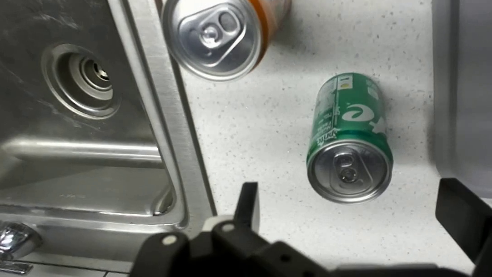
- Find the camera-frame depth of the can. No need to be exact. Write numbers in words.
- Two hundred six millimetres
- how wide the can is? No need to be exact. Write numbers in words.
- Forty-nine millimetres
